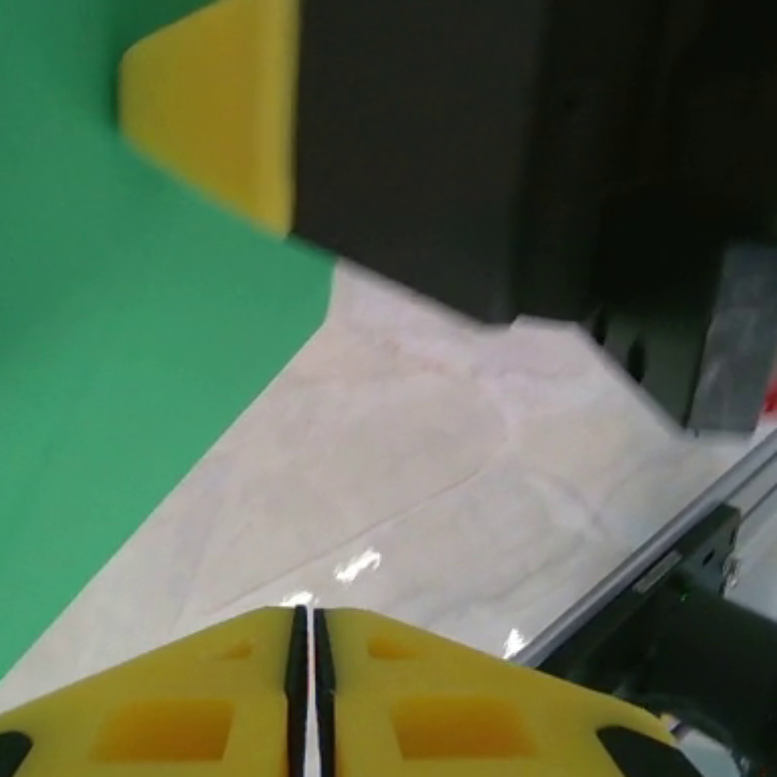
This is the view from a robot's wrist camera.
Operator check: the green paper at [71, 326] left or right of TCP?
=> left
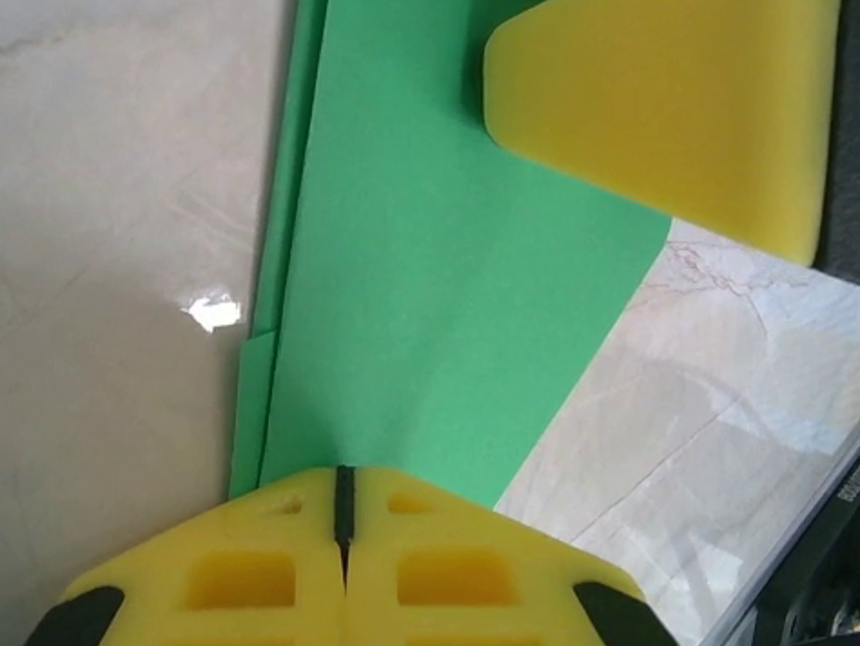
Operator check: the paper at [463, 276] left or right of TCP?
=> right
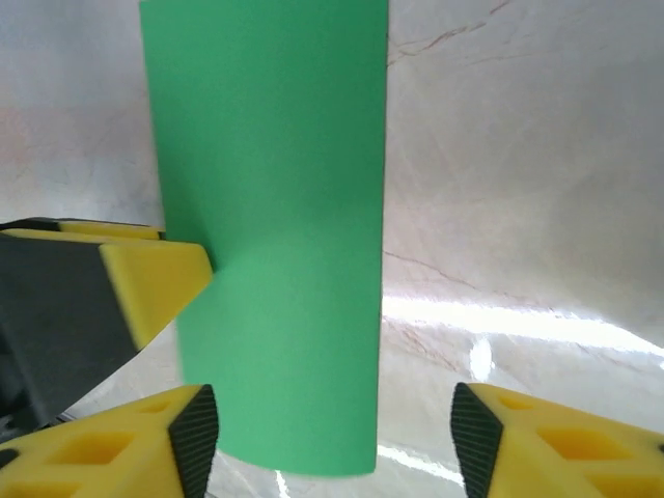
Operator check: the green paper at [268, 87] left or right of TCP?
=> left
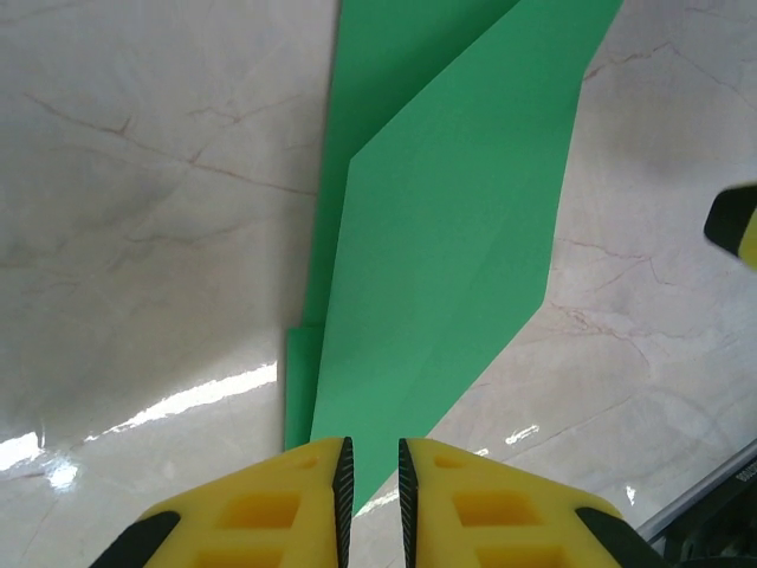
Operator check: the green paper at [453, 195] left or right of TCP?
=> right
